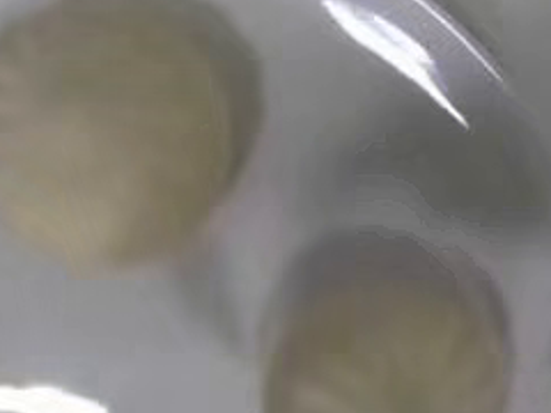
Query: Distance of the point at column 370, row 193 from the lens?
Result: 25.5 cm
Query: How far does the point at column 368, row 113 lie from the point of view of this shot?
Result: 25.2 cm
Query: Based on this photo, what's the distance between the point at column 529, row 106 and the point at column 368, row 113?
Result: 5.4 cm
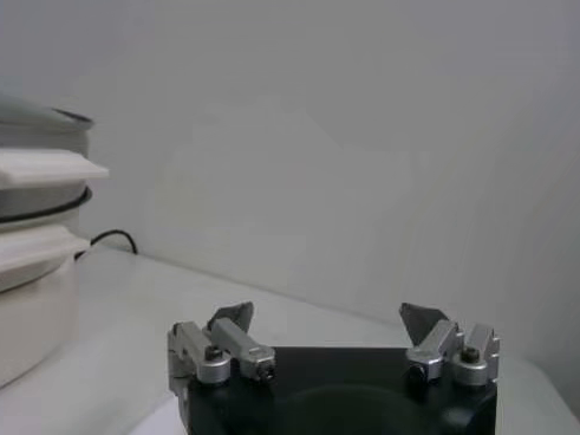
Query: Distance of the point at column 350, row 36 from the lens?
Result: 50.9 cm
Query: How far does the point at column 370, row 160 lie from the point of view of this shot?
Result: 52.7 cm
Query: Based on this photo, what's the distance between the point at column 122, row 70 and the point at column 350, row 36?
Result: 36.0 cm
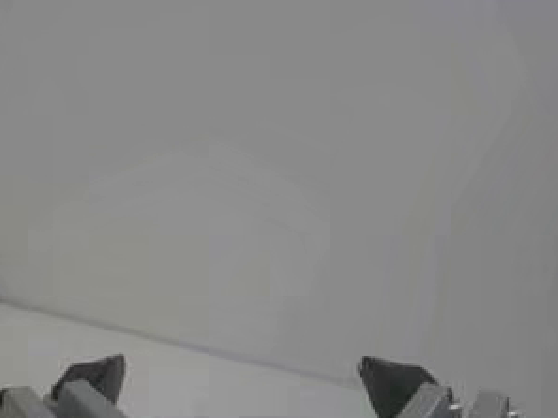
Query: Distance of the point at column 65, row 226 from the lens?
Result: 61.0 cm
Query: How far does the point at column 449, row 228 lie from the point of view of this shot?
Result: 54.6 cm
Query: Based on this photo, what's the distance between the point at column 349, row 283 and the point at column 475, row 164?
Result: 14.8 cm
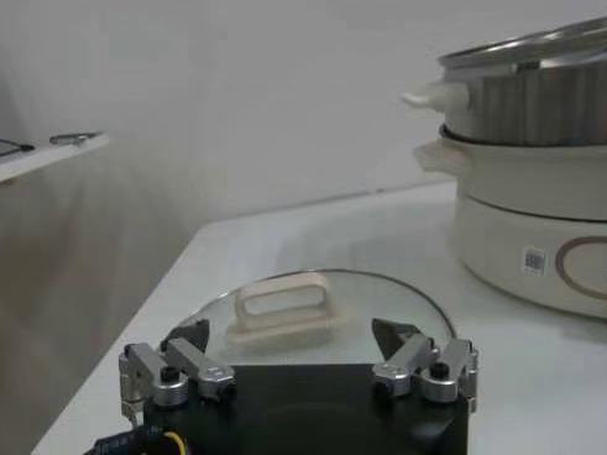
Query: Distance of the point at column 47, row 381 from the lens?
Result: 97.7 cm
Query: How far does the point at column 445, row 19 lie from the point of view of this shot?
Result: 65.9 cm
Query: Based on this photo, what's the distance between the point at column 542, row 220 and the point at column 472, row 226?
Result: 7.7 cm
